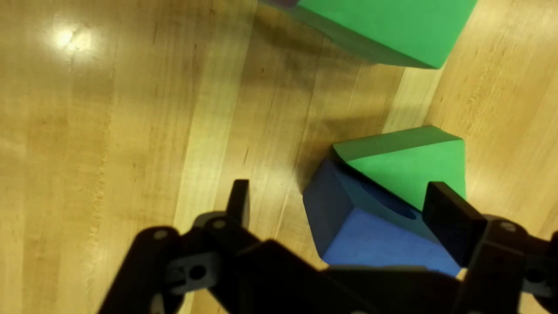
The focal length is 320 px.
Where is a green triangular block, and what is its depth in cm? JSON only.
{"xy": [406, 158], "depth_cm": 19.3}
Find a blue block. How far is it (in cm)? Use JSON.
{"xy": [371, 231], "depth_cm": 16.5}
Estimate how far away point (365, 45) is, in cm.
15.8
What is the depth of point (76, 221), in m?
0.236
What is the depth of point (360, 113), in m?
0.223
